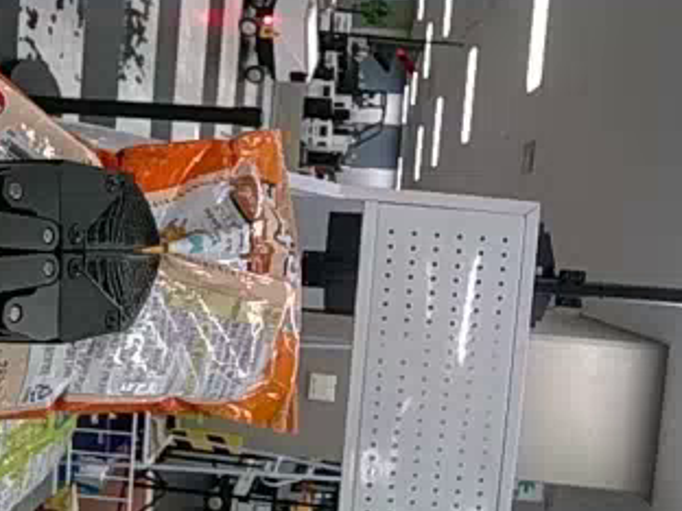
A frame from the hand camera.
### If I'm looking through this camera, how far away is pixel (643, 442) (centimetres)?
223.0 cm

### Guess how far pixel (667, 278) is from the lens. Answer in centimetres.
233.1 cm

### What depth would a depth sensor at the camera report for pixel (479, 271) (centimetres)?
57.8 cm

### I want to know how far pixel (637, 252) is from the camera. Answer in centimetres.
257.6 cm

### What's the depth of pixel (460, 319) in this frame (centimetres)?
58.2 cm

